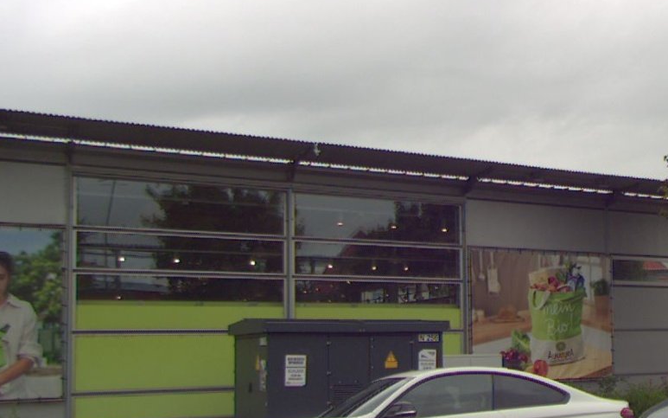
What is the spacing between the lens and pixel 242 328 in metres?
13.6

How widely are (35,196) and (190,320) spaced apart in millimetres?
3157

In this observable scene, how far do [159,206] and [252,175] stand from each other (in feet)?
13.5

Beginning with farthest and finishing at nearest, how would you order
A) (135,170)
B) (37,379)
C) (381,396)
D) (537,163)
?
(537,163) → (135,170) → (37,379) → (381,396)

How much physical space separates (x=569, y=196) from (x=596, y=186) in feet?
2.16

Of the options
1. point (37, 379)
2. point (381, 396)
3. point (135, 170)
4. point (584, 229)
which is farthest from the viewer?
point (584, 229)

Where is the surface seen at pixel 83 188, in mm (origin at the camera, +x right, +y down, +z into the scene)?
(-4192, -293, 15832)

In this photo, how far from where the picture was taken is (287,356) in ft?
41.4

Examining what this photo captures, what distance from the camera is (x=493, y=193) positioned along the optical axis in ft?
60.1

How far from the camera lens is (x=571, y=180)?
1849cm

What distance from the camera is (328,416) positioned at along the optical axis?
22.9 feet

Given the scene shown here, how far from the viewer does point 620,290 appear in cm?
1906

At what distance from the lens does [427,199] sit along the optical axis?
2037 centimetres

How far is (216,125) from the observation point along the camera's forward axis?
14860mm

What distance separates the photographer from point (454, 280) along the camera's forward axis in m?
17.7

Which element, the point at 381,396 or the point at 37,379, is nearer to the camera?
the point at 381,396

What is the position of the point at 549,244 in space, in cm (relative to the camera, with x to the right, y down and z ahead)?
(476, 71, 1848)

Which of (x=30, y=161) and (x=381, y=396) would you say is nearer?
(x=381, y=396)

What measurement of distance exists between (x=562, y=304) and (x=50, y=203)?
1031 centimetres

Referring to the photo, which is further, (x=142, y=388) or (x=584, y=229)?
(x=584, y=229)

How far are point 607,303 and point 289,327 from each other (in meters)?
9.34

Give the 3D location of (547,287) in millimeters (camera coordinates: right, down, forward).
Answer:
(4708, 1627, 18297)

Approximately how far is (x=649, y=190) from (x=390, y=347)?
9.41 meters
